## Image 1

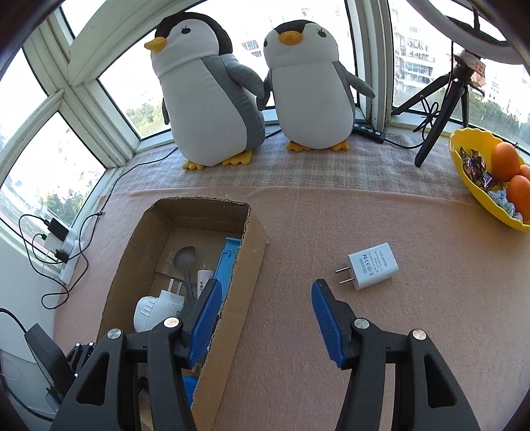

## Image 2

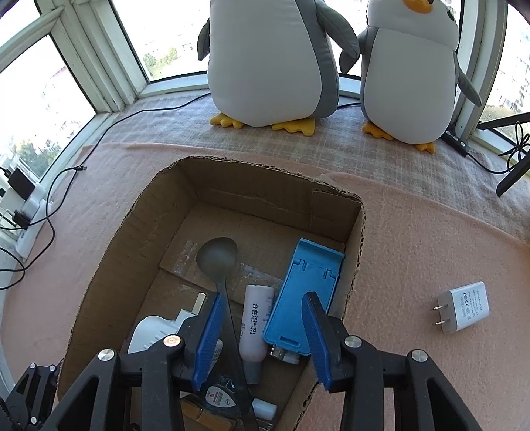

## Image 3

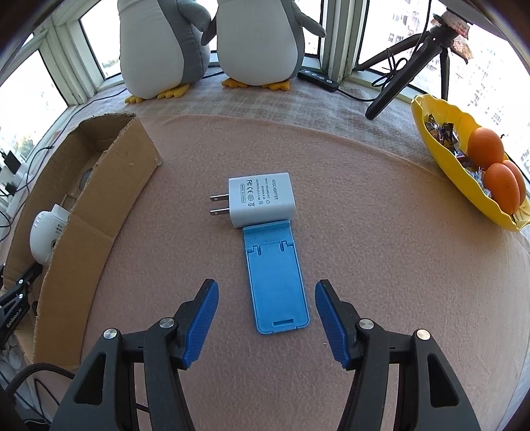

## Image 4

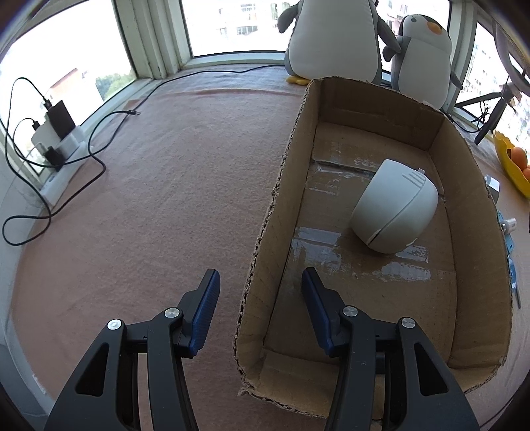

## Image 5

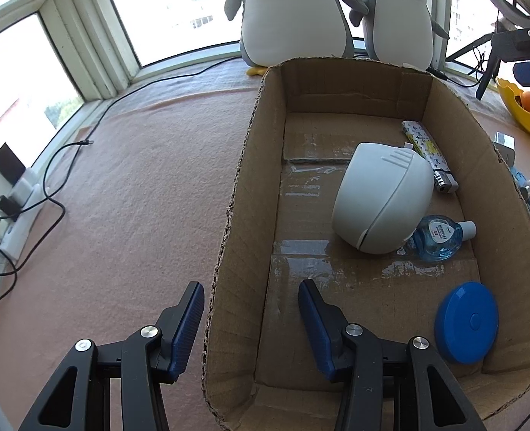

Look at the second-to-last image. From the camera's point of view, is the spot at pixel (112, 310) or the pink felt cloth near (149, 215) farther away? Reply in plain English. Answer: The pink felt cloth near (149, 215) is further away.
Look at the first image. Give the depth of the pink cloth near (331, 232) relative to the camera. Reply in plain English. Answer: Maybe 23.3 centimetres.
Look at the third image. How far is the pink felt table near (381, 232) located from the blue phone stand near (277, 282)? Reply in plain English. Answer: About 9.6 centimetres apart.
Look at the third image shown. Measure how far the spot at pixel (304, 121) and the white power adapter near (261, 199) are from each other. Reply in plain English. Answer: 13.6 centimetres or so.
